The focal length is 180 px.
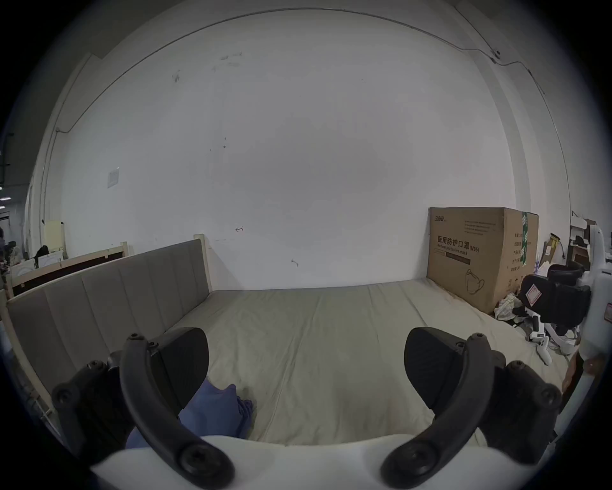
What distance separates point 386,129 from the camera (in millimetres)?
931

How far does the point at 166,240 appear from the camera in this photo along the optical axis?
105.8 cm

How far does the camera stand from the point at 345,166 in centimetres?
98.5

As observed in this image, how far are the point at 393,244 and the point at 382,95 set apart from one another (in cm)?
102.7

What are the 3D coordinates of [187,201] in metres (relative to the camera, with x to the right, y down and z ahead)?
(-0.786, -0.298, 1.018)

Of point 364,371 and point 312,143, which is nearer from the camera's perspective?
point 364,371

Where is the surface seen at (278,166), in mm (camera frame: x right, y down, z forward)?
(-164, -464, 989)

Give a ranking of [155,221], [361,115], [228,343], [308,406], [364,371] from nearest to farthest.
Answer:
[308,406], [364,371], [228,343], [361,115], [155,221]

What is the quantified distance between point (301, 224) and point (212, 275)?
676 mm

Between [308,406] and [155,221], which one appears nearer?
[308,406]

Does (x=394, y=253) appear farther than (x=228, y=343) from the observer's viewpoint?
Yes

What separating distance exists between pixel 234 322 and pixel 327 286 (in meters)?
0.60

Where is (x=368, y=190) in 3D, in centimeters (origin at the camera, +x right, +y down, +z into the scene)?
(37.1, -33.1, 101.1)

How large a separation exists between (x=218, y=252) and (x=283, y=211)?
495mm

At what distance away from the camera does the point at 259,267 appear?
42.87 inches

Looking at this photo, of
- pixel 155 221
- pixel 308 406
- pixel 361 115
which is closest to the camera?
pixel 308 406

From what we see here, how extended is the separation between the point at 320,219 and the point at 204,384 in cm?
94.8

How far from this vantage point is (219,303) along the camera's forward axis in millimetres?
906

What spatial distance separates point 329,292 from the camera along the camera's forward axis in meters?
1.02

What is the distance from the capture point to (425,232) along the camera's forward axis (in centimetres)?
105.5

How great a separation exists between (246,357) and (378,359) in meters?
0.42

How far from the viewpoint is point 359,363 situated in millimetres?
455

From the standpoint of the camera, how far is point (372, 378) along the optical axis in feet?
1.28
